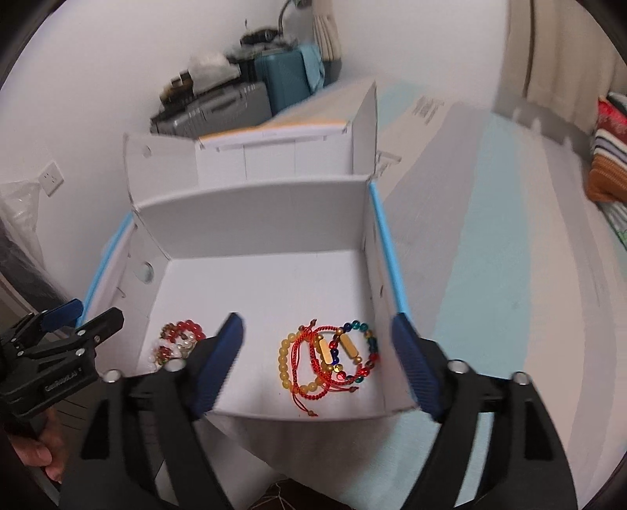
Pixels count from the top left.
- I need to know which is nearer the camera, the spot at pixel (269, 343) or the spot at pixel (278, 391).
- The spot at pixel (278, 391)
- If I'm looking through this camera, how far away is the spot at pixel (412, 88), in centimeters?
- 87.9 cm
- Less than 30 cm between the lens and the spot at pixel (153, 124)?
- No
